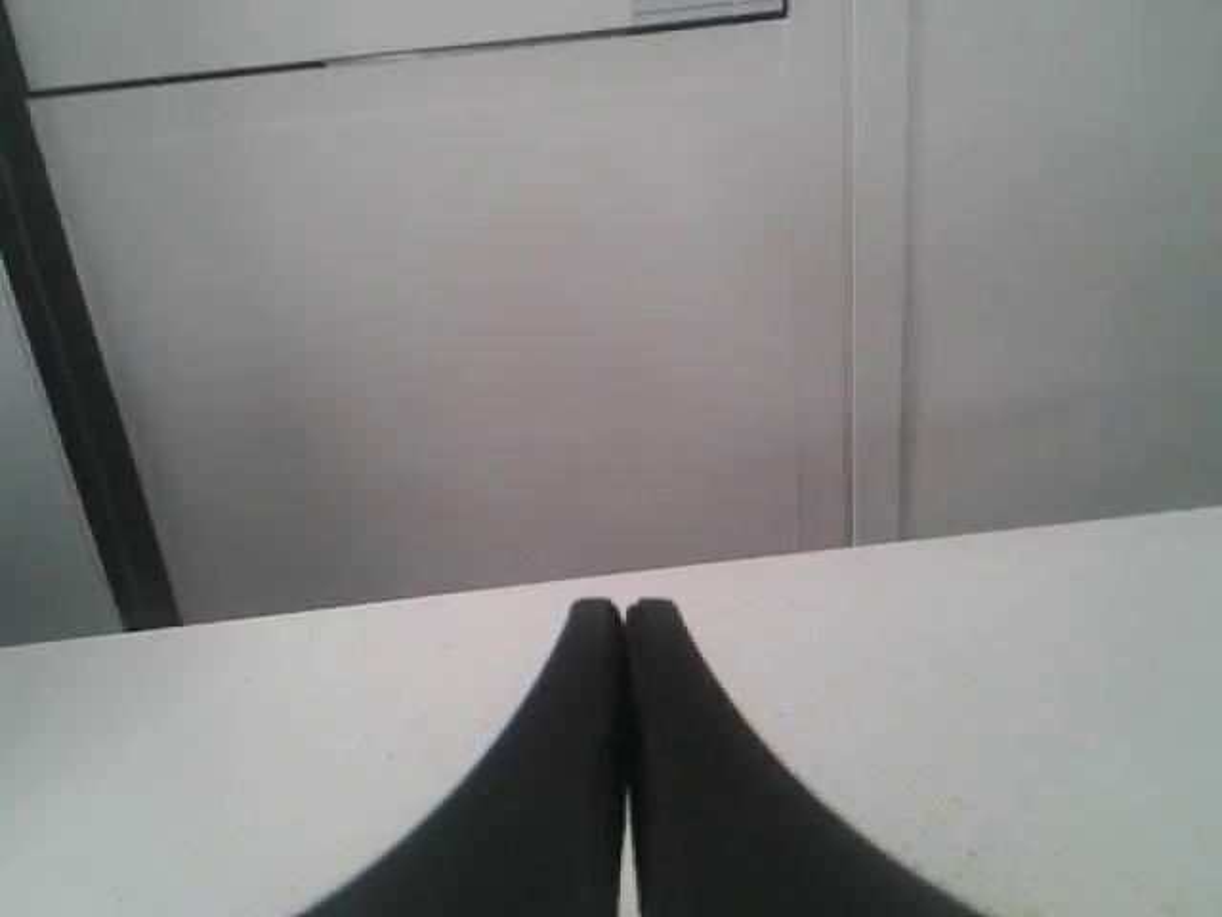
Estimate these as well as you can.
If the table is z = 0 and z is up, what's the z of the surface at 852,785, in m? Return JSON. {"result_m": 0.000}
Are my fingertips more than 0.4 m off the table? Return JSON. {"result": false}
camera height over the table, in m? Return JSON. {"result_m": 0.341}
